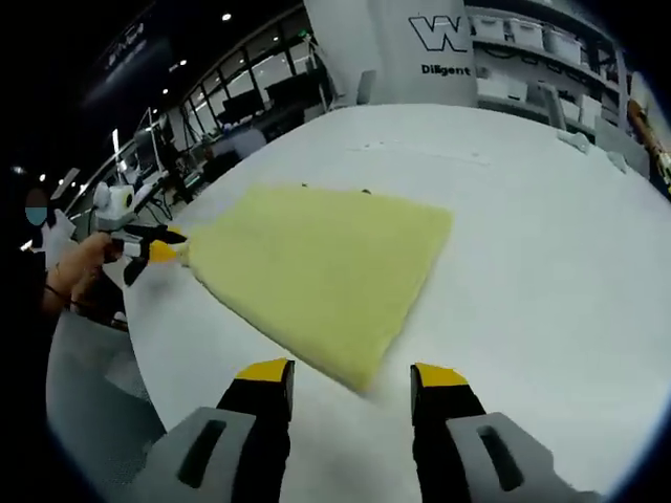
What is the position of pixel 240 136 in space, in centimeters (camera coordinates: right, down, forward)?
(-113.1, -133.3, 186.8)

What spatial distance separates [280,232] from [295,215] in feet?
0.112

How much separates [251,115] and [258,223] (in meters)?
2.821

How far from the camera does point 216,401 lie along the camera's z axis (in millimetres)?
147

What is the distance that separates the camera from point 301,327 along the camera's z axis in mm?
185

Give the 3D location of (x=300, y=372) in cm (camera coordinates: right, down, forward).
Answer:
(-3.7, 8.8, 15.8)

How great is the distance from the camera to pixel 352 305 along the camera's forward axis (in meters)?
0.189

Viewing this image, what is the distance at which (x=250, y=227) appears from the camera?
31.3 centimetres

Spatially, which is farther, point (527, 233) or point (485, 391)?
point (527, 233)

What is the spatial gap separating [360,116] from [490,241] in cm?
72.6

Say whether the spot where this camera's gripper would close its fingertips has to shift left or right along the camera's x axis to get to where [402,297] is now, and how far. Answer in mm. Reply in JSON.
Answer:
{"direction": "right", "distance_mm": 35}

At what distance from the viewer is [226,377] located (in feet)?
0.537

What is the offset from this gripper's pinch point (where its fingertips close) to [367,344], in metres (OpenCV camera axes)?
(0.004, 0.008, 0.035)

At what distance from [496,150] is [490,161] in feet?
0.252

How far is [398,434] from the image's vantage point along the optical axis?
112 millimetres

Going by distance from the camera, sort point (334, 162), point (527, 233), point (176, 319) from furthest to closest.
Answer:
point (334, 162) > point (176, 319) > point (527, 233)

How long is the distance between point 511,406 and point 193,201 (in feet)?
2.581

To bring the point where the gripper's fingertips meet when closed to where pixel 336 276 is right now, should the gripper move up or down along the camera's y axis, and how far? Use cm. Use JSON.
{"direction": "up", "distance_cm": 4.2}

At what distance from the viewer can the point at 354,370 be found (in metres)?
0.151

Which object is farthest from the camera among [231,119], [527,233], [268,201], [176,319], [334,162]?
[231,119]

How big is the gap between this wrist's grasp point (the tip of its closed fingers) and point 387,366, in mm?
34

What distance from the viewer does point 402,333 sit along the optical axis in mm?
162

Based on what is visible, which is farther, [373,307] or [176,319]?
[176,319]

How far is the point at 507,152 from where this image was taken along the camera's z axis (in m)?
0.325

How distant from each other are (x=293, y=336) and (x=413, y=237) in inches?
5.99

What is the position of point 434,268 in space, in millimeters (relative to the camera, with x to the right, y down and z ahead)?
(81, 6, 194)

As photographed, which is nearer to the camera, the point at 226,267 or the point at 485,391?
the point at 485,391
